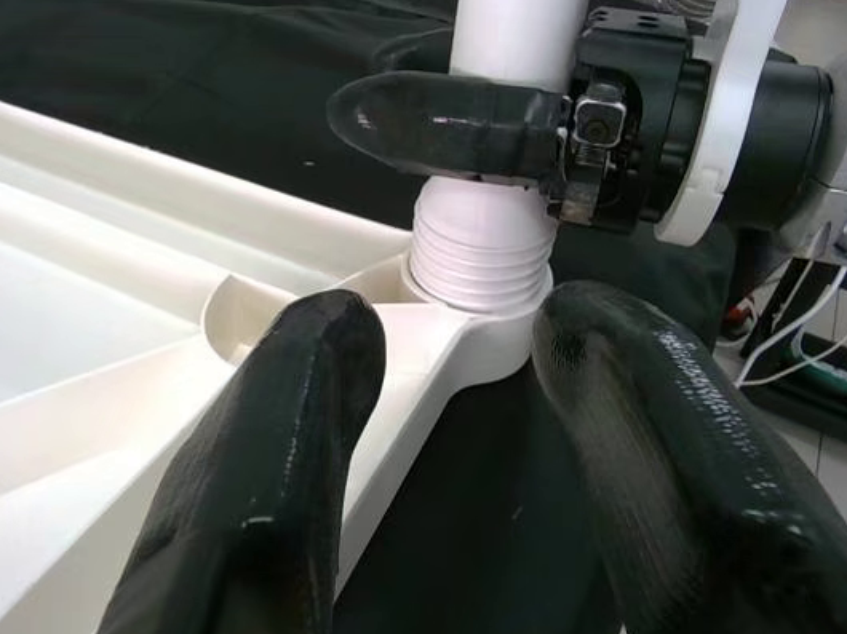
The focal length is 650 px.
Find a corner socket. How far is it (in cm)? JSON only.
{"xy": [480, 264], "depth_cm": 21.4}
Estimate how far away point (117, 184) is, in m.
0.285
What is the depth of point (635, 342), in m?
0.073
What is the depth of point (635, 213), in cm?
17.8
